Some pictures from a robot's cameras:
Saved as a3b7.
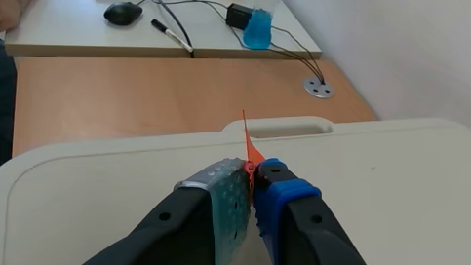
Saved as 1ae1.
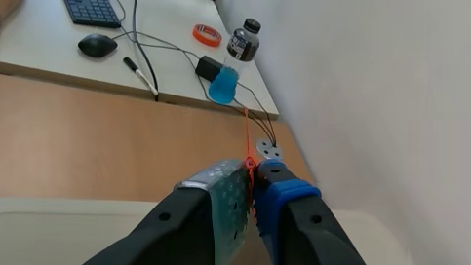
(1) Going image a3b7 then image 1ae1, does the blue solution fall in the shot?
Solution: yes
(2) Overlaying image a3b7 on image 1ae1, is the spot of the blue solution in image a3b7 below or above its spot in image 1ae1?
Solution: above
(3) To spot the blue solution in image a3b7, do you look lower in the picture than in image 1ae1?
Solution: no
